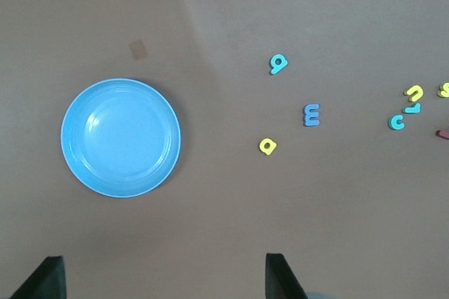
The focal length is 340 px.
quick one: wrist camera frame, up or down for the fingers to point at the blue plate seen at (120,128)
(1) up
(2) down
(1)
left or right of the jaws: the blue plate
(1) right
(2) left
(2)
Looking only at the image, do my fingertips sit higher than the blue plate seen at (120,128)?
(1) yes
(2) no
(2)
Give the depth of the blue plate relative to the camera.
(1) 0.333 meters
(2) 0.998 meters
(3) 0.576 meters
(3)
